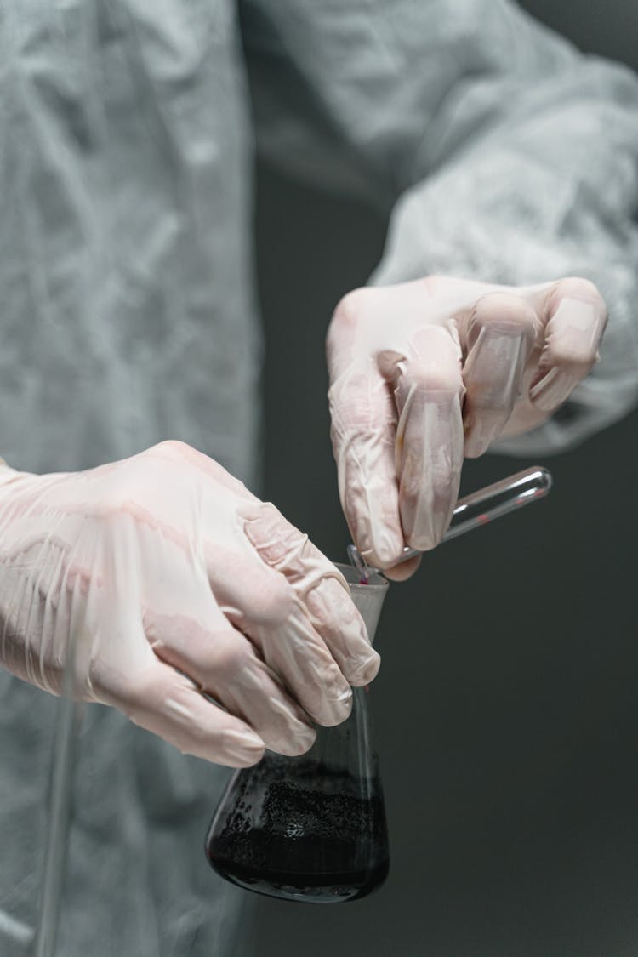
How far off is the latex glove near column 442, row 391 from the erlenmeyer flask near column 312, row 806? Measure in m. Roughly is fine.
I'd say 0.15 metres.
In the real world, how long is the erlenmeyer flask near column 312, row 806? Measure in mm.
It's 99 millimetres long.
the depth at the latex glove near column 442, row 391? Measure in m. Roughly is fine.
Roughly 0.49 metres.
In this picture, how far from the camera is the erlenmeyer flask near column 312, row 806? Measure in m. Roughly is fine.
I'd say 0.43 metres.
